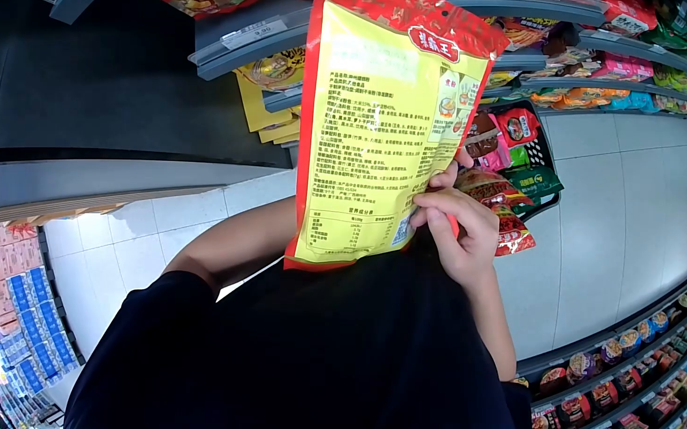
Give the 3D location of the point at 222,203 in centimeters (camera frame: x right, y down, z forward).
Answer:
(-67.1, -6.4, 150.1)

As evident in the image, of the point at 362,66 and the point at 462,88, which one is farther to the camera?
the point at 462,88

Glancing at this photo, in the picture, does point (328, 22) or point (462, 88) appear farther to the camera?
point (462, 88)

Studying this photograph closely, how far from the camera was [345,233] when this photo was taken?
0.245 m

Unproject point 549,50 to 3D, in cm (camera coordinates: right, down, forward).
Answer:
(57.5, -45.3, 54.3)

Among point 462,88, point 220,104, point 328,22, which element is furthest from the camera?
point 220,104

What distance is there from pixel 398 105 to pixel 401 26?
0.201 feet

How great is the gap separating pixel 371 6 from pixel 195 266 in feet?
0.976

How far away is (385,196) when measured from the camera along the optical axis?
23.0cm

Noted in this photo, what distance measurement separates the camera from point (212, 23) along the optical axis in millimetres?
402

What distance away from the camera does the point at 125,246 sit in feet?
5.496

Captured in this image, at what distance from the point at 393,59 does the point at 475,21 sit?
0.366ft

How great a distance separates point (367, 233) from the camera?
0.821ft

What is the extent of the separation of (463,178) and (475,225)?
0.598 meters

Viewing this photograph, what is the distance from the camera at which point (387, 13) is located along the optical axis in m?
0.163

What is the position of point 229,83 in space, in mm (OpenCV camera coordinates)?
(-351, -414, 787)

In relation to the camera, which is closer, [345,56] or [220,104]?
[345,56]

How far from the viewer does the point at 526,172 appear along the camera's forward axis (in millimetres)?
816

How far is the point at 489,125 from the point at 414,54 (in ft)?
2.028

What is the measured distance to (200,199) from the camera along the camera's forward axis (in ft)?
5.115

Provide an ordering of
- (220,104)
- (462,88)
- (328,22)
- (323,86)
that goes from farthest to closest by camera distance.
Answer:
(220,104) → (462,88) → (323,86) → (328,22)

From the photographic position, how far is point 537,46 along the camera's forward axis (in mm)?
559

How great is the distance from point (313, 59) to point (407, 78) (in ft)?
0.217
